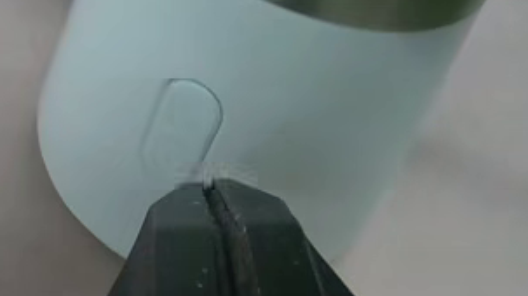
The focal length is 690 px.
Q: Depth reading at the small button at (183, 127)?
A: 0.111 metres
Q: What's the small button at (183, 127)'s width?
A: 0.011 metres
